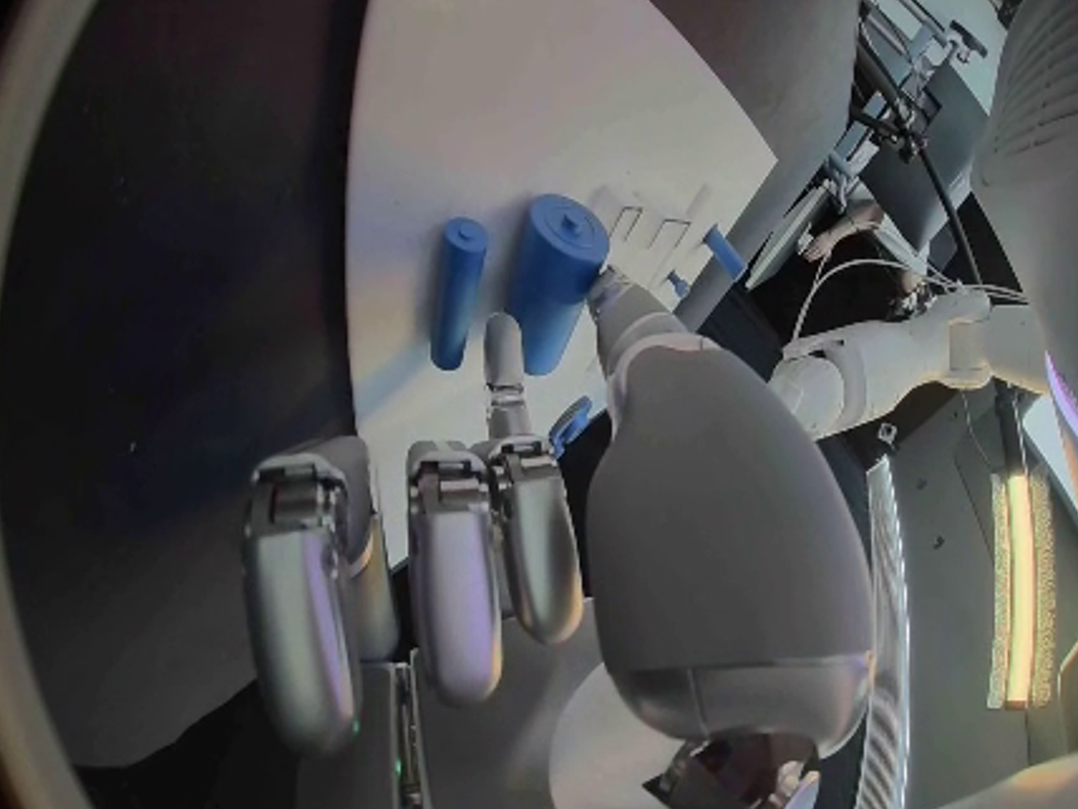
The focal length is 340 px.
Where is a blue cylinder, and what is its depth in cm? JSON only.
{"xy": [464, 245], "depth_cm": 9.4}
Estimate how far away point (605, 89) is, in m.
0.10
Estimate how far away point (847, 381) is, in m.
0.35
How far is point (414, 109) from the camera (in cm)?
6.5
